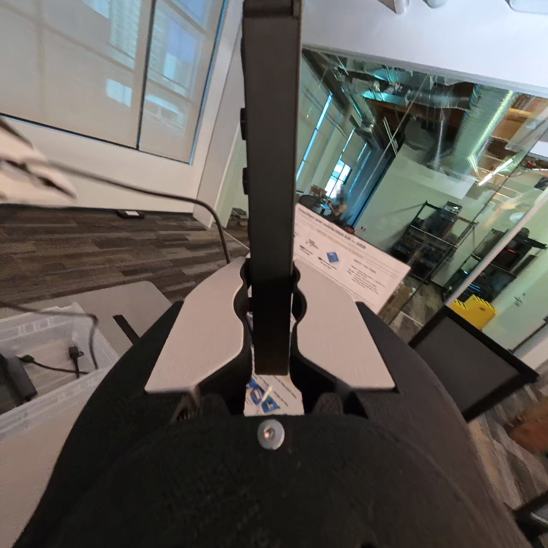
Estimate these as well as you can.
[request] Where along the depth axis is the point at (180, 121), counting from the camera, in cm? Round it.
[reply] 286 centimeters
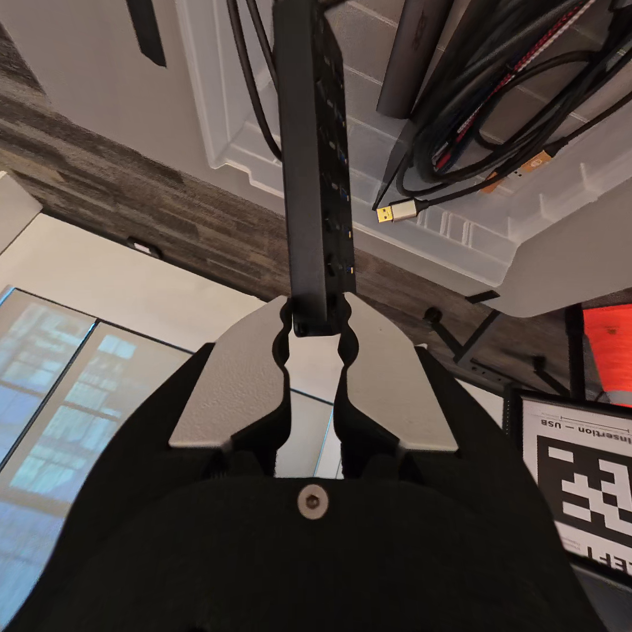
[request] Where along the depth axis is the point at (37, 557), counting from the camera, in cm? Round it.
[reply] 185 centimeters
